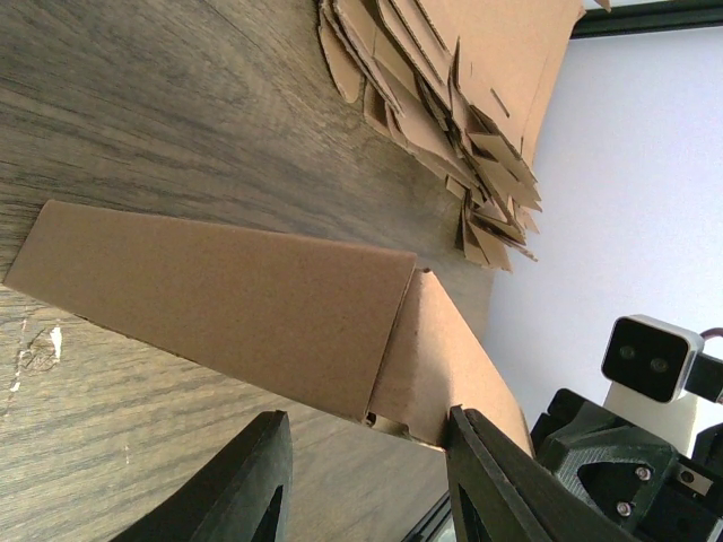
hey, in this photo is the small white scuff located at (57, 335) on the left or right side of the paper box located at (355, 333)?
left
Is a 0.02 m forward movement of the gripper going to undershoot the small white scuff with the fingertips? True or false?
true
